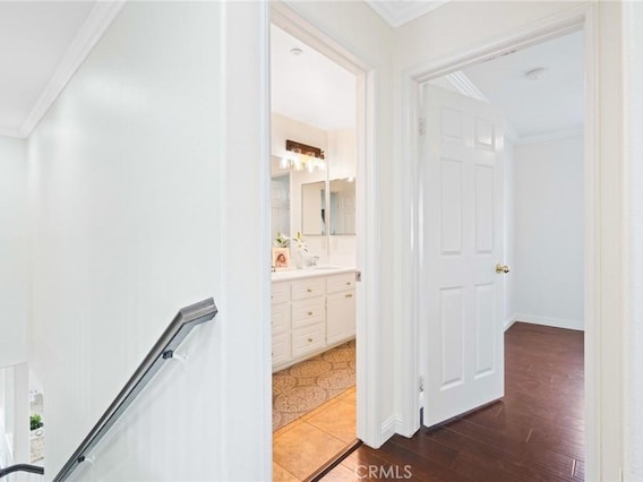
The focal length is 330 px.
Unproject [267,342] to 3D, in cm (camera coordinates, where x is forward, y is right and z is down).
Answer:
(107, -18, 33)

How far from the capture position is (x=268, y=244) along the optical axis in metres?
1.10

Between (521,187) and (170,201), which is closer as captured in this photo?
(170,201)

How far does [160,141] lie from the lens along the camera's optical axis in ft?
4.22

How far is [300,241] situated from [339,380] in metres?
1.73

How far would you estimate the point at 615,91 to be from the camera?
1292 mm

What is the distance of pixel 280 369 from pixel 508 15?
307 centimetres

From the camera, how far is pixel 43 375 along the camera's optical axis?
9.72ft

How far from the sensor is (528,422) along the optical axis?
7.09ft

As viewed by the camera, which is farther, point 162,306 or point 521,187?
point 521,187

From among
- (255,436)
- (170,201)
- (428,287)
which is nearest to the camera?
(255,436)

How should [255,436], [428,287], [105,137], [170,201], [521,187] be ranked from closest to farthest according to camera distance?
[255,436] → [170,201] → [105,137] → [428,287] → [521,187]

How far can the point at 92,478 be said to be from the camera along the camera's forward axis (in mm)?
1925

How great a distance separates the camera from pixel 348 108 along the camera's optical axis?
357 cm

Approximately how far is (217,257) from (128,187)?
0.85 m

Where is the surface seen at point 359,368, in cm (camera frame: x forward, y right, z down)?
(194, 22, 76)

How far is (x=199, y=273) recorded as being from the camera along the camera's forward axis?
1060 mm

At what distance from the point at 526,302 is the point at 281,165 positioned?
13.0ft

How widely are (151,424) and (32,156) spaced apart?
3.40 metres

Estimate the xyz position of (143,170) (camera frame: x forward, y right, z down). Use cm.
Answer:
(140, -77, -31)

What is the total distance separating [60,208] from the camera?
2.38 meters

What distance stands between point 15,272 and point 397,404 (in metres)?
4.23

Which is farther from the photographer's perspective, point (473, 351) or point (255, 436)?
point (473, 351)
